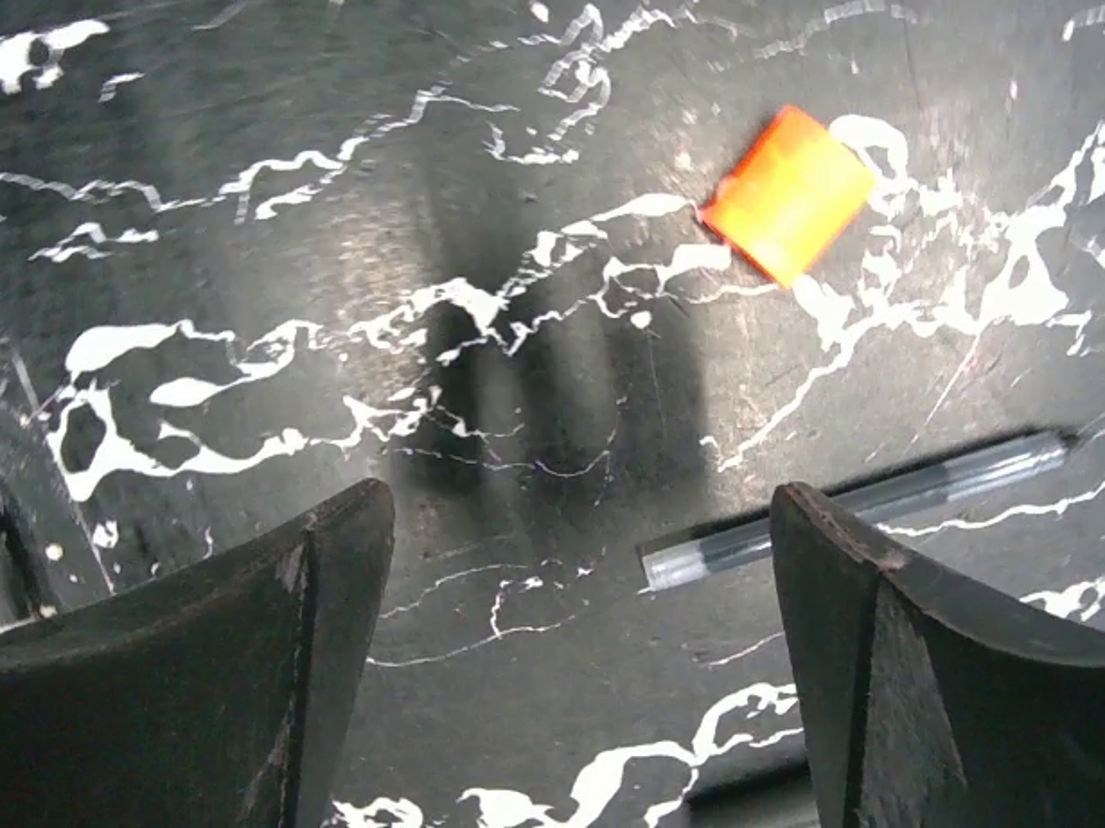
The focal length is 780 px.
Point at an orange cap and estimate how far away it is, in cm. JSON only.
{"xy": [789, 198], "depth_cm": 17.0}
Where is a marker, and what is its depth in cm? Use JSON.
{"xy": [1028, 455], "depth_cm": 19.7}
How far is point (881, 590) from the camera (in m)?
0.09
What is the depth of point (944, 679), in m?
0.07
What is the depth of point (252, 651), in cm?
9.1
